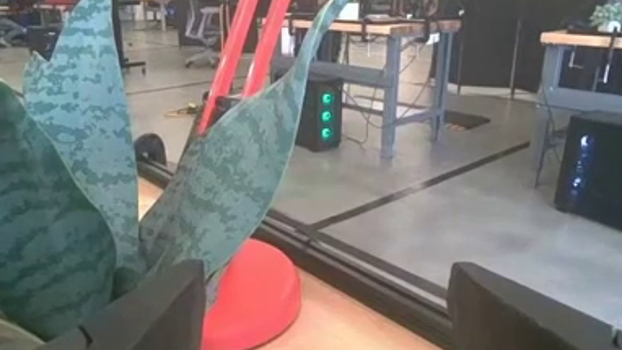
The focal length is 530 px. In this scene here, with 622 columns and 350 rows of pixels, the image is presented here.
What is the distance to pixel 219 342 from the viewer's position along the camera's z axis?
1.163 feet

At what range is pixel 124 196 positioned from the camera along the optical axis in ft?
0.598

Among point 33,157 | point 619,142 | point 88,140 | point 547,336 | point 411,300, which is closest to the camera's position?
point 547,336

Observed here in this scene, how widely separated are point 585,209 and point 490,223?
487mm

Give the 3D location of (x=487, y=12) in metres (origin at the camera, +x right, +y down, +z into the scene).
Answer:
(1.359, -1.255, 4.242)

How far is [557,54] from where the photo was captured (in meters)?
3.036

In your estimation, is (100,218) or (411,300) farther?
(411,300)

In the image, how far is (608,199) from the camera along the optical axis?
8.324 ft

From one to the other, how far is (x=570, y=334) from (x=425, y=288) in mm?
355

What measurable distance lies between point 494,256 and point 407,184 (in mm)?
872

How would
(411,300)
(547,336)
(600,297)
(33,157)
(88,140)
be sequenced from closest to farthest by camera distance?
(547,336) < (33,157) < (88,140) < (411,300) < (600,297)

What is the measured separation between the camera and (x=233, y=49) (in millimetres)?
390

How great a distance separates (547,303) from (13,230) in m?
0.127

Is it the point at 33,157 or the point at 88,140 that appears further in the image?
the point at 88,140

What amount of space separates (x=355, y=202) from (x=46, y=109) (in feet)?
8.562

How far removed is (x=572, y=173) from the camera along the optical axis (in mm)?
2685

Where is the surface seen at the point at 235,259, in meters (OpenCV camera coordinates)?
(-0.064, 0.071, 0.436)

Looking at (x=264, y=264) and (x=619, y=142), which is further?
(x=619, y=142)

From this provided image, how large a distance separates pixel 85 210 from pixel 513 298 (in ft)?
0.363

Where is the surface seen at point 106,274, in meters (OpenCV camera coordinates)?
(-0.062, 0.030, 0.155)

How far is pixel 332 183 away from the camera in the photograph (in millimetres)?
3058

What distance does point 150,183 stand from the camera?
682 mm

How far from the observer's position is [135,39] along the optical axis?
4481 millimetres
